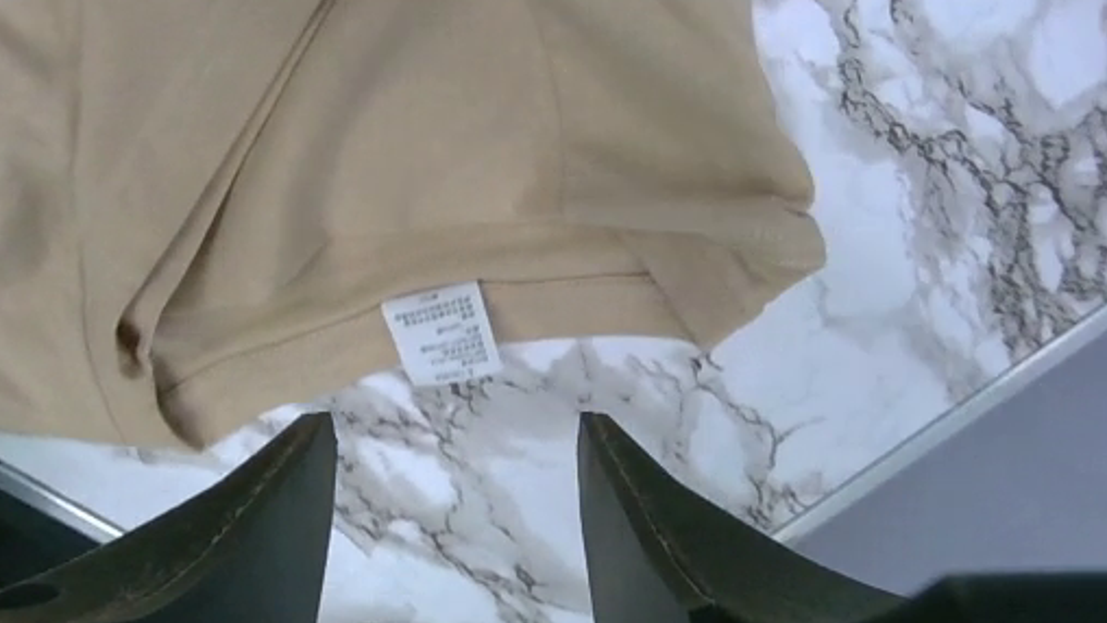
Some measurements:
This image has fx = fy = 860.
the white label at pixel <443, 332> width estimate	3.1 centimetres
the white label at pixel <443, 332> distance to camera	27.0 centimetres
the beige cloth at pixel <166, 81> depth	23.1 centimetres
